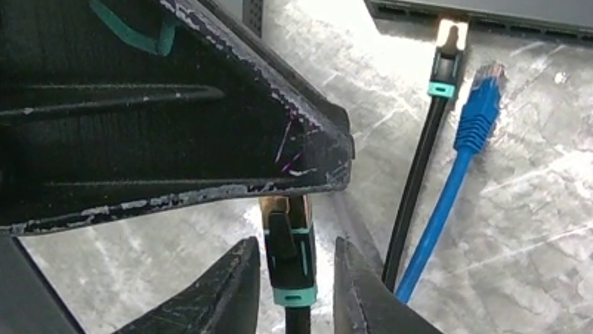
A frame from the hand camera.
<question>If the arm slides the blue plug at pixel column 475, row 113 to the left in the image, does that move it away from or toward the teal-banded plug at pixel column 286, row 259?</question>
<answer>toward</answer>
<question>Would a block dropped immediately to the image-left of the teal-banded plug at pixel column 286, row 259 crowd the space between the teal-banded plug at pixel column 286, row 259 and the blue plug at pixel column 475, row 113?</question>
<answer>no</answer>
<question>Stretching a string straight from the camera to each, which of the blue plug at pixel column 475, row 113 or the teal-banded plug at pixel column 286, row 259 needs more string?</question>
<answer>the blue plug</answer>
